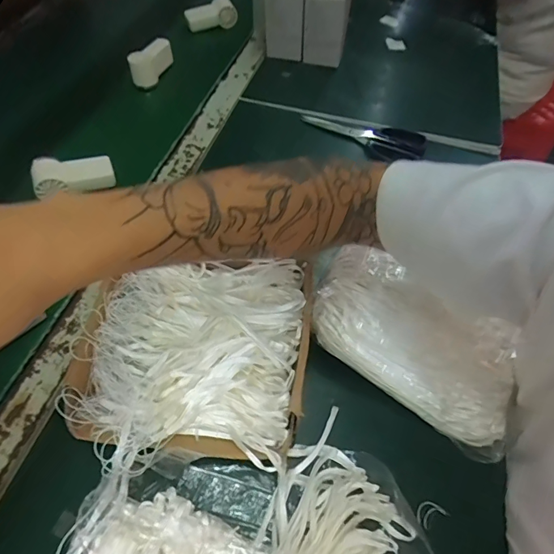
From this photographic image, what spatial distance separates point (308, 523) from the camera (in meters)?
0.313

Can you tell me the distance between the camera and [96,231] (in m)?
0.218

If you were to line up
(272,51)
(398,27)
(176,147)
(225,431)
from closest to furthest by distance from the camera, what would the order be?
(225,431) < (176,147) < (272,51) < (398,27)

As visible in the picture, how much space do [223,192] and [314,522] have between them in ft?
0.830

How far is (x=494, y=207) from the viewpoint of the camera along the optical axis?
26.1 centimetres

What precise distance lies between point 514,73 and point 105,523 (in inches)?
43.86

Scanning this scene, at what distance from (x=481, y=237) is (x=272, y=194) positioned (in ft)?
0.460

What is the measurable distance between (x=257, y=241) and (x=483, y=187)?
0.501 ft

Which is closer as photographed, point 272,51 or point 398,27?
point 272,51

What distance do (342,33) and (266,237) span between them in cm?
53.0

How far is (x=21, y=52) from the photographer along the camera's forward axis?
2.534ft

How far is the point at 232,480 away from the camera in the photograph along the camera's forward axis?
13.65 inches

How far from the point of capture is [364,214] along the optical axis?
1.027 feet

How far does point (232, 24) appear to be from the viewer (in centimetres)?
76.0

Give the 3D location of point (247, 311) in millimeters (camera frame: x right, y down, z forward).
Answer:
(-27, 31, 378)

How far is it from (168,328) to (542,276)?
29.7 cm

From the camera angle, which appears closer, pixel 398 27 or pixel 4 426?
pixel 4 426

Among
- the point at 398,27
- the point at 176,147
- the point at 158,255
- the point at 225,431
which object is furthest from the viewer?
the point at 398,27

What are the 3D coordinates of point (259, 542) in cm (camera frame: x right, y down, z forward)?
(-1.3, 20.3, 31.7)

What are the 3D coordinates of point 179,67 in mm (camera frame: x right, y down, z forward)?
(-167, -360, 710)

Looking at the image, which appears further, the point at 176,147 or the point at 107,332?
the point at 176,147

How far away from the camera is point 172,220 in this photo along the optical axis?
0.244 metres

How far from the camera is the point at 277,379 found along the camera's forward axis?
369 mm
